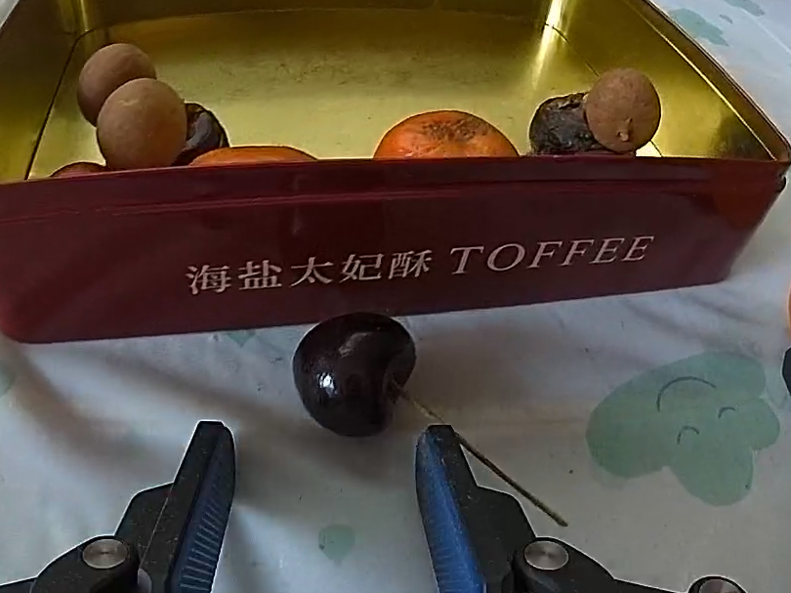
The dark cherry at 355,373 is roughly 24 millimeters across.
The z-distance from the camera to the red toffee tin at 366,267 is 138 millimeters.
The camera's distance to the dark cherry at 355,373 comes out to 122 millimeters.
